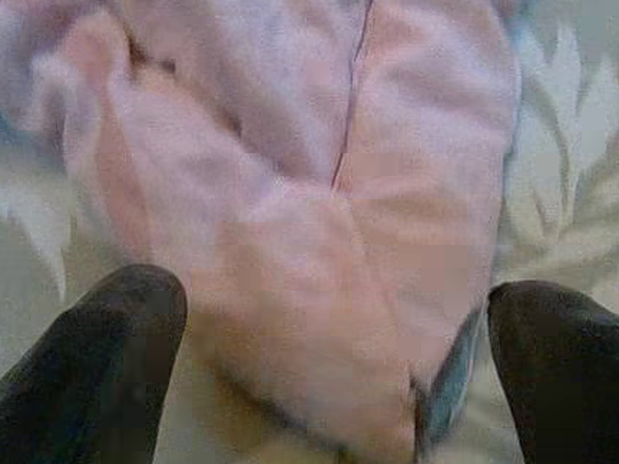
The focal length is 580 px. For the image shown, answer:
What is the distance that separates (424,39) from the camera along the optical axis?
15.1 cm

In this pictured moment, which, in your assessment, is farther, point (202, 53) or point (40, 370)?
point (202, 53)

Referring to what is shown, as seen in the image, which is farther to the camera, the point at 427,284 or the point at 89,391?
the point at 427,284

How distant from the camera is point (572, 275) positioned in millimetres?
147

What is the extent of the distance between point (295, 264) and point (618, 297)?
0.09 m

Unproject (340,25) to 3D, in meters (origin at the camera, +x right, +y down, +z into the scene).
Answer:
(0.007, -0.051, 0.146)

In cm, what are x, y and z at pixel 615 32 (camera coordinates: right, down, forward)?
(9.6, -6.3, 18.4)

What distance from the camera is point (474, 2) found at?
0.16 meters

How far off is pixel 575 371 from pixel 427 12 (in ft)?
0.36

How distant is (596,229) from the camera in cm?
15.3

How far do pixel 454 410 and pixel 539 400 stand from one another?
1.74 inches

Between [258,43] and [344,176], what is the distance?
3.7cm

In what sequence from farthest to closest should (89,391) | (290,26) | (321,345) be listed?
(290,26), (321,345), (89,391)

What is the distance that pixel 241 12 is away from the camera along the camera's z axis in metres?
0.13

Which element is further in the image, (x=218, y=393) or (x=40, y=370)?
(x=218, y=393)

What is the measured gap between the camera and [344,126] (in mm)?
134

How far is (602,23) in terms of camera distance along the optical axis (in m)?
0.18

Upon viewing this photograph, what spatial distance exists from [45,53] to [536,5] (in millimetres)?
146

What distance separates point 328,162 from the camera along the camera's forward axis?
0.425 feet

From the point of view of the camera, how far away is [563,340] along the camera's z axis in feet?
0.26

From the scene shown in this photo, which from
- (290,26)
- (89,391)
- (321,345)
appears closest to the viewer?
(89,391)

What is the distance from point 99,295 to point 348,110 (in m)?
0.07

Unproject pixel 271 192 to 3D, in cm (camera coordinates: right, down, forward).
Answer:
(-0.8, -0.8, 12.4)
